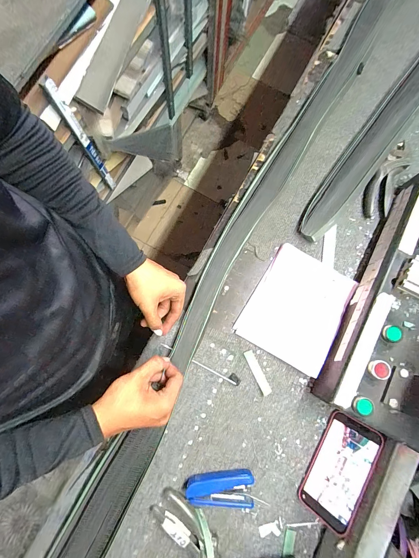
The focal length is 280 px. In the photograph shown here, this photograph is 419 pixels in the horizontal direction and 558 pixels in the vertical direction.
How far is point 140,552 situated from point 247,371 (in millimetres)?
339

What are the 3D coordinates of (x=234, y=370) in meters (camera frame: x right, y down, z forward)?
(0.046, 0.168, 0.506)

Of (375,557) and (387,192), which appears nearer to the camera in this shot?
(375,557)

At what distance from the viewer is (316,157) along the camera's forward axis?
1.904ft

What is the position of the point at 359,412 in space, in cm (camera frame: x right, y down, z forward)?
(22.3, 19.8, 41.1)

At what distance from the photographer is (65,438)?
0.343 meters

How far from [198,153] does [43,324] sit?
5.058 feet

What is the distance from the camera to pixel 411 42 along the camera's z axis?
61.2cm

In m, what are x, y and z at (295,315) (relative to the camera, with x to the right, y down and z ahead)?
(0.164, 0.070, 0.528)

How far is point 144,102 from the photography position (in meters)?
0.959

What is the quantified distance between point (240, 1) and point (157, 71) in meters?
0.691

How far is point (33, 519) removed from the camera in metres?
1.278

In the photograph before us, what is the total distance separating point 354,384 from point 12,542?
1.745 meters

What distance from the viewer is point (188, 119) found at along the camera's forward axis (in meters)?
1.432

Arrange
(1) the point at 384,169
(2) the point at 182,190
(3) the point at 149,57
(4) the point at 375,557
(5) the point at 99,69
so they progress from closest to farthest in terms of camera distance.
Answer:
(4) the point at 375,557
(1) the point at 384,169
(5) the point at 99,69
(3) the point at 149,57
(2) the point at 182,190

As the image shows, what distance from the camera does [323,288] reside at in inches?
20.87

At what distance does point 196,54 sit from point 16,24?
0.989 m

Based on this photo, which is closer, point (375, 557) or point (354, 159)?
point (375, 557)

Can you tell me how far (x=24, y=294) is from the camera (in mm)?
260

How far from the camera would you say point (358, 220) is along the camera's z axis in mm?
552

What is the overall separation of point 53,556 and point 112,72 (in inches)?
38.30

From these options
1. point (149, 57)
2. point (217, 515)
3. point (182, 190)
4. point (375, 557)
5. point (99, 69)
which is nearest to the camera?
point (375, 557)
